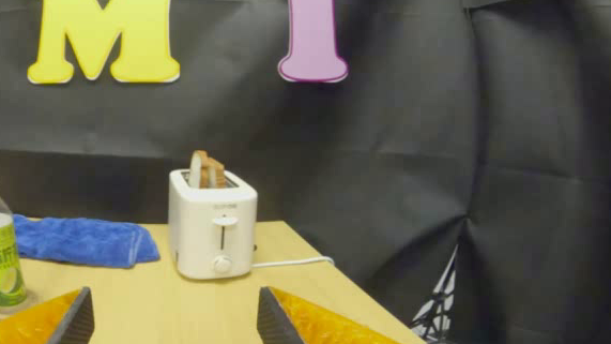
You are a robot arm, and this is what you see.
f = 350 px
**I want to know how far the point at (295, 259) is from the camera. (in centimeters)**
Somewhere near 70 centimeters.

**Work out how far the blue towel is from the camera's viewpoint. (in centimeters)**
Approximately 56 centimeters.

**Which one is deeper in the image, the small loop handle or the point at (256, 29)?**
I can't find the small loop handle in this picture.

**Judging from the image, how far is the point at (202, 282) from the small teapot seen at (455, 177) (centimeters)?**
I can't tell, because I don't see any small teapot.

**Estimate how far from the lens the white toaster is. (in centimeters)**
Depth: 53 centimeters.

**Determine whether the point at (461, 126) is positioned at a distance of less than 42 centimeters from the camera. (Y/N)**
N

